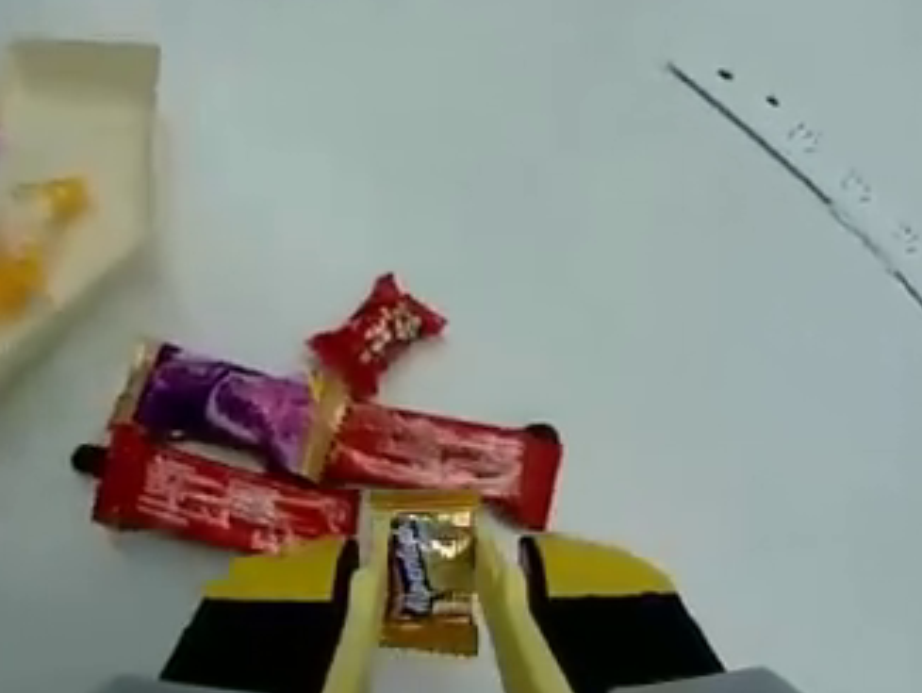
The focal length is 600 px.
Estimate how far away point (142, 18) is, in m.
0.32
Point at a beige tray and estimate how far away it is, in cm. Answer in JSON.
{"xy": [69, 106], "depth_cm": 27.0}
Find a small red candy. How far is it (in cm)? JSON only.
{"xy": [357, 349], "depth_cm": 20.7}
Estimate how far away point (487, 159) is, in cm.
27.1
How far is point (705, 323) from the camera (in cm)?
23.5
